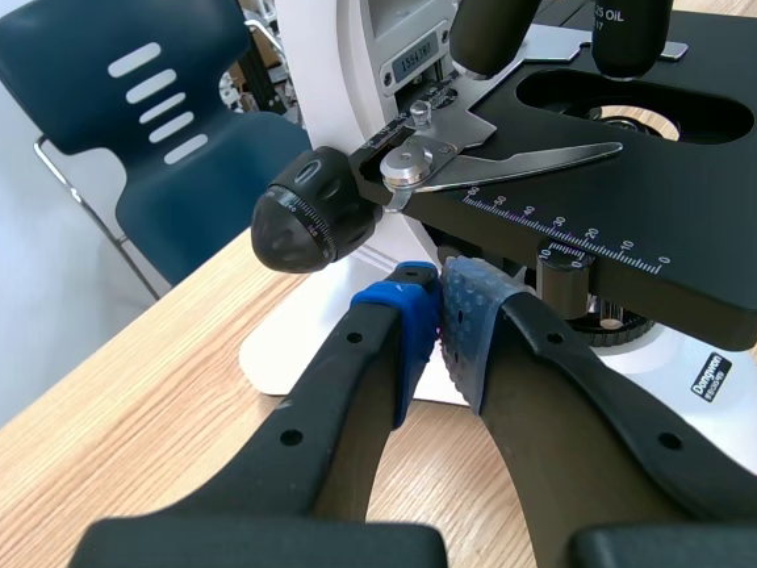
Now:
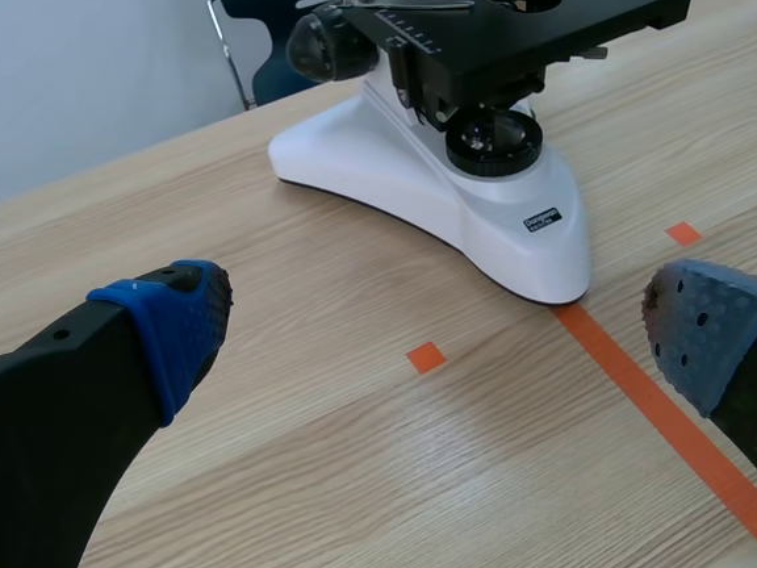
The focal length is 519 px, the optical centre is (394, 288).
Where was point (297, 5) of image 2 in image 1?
[142, 120]
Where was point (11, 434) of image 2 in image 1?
on the gripper
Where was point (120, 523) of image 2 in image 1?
out of view
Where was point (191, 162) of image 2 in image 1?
[117, 399]
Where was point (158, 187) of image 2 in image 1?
[84, 458]
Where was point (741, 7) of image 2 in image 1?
hidden
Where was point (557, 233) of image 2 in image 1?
[740, 397]
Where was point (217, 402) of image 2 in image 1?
out of view
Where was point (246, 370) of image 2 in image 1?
out of view
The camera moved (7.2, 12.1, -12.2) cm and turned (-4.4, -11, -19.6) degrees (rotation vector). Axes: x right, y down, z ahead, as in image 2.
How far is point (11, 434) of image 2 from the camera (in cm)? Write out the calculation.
Same point in image 1: it moves with the camera, so can't triangulate
Depth ~ 6.2 cm
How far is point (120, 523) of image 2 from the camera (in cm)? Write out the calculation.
Same point in image 1: out of view, so can't triangulate
Depth ~ 29.3 cm
